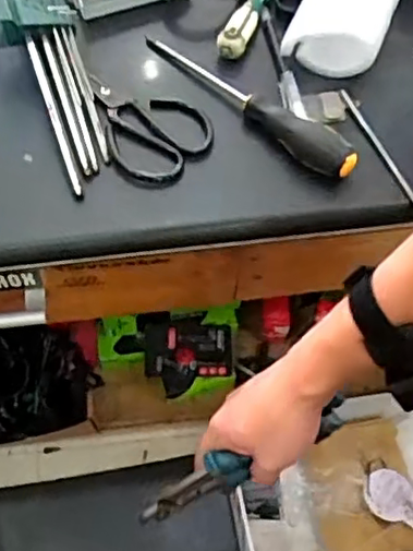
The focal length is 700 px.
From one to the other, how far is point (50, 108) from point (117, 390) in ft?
2.386

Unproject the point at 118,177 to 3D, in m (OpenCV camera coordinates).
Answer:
(-0.075, -0.082, 0.590)

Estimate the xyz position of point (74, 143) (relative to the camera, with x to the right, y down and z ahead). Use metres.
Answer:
(-0.111, -0.110, 0.584)

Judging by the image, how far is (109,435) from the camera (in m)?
1.334

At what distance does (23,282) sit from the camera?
669 mm

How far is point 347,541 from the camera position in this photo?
1.252 meters

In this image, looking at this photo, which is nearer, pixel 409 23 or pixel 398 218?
pixel 398 218

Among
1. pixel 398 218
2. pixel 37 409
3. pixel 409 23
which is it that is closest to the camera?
pixel 398 218

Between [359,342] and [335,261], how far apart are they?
0.873ft

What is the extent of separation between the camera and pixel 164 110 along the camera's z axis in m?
0.618

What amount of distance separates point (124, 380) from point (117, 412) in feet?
0.203

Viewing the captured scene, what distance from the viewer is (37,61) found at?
610mm

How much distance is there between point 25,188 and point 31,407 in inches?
24.89

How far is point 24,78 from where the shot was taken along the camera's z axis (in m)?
0.652

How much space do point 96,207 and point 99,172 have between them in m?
0.032

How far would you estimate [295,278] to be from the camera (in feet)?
2.435

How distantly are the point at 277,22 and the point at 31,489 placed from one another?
100.3 centimetres

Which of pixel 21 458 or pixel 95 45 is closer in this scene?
pixel 95 45

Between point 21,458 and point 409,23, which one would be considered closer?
point 409,23

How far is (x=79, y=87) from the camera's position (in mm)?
608

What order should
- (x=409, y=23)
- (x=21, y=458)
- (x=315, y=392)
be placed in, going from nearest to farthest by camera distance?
1. (x=315, y=392)
2. (x=409, y=23)
3. (x=21, y=458)

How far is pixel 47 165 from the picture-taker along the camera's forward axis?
1.931 ft

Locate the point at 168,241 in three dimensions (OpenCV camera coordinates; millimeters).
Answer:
(-33, -28, 586)
